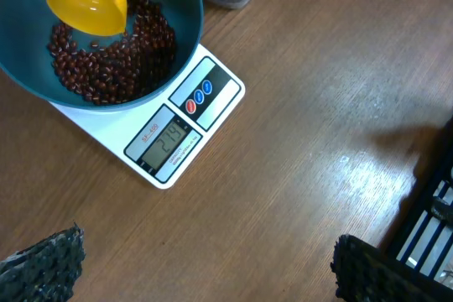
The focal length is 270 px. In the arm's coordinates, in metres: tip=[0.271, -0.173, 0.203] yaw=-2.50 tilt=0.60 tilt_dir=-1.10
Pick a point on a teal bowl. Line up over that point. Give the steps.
Teal bowl: at (14, 21)
Going straight down, the gripper lands at: (189, 207)
Gap right in the image ≈ -0.161 m
Gap up in the image ≈ 0.164 m
Image right, in the arm's axes = (cos(yaw), sin(yaw)) = (cos(-2.50), sin(-2.50)) = (-0.801, -0.598)
Image up, in the arm's axes = (-sin(yaw), cos(yaw)) = (0.598, -0.801)
Move = gap right × image right + gap up × image up = -0.161 × (-0.801, -0.598) + 0.164 × (0.598, -0.801) = (0.227, -0.035) m
New position = tip + move = (0.271, -0.173) + (0.227, -0.035) = (0.498, -0.208) m
Length of the move = √(0.227² + (-0.035)²) = 0.230 m
Lined up before the move (within 0.02 m)? 0.230 ≥ 0.02, so no
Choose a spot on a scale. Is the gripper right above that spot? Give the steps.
Scale: at (156, 133)
Going straight down, the gripper lands at: (189, 207)
Gap right in the image ≈ -0.038 m
Gap up in the image ≈ 0.078 m
Image right, in the arm's axes = (cos(yaw), sin(yaw)) = (cos(-2.50), sin(-2.50)) = (-0.801, -0.598)
Image up, in the arm's axes = (-sin(yaw), cos(yaw)) = (0.598, -0.801)
Move = gap right × image right + gap up × image up = -0.038 × (-0.801, -0.598) + 0.078 × (0.598, -0.801) = (0.077, -0.040) m
New position = tip + move = (0.271, -0.173) + (0.077, -0.040) = (0.348, -0.213) m
Length of the move = √(0.077² + (-0.040)²) = 0.087 m
Lined up (within 0.02 m)? 0.087 ≥ 0.02, so no
